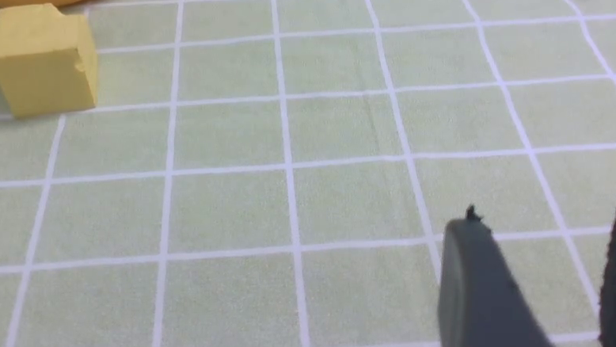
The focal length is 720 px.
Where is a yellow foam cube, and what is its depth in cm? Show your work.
Position in the image: (44, 60)
Edges: (36, 5), (50, 112)
Size in the image = sqrt((50 - 36)**2 + (112 - 5)**2) = 108 px
Physical size ~ 4.7 cm
Distance from the camera = focal length * physical size / size in the image = 720 * 4.7 / 108 = 31.3 cm
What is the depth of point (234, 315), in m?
0.241
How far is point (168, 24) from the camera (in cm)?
36.0
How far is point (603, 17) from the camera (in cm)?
34.5
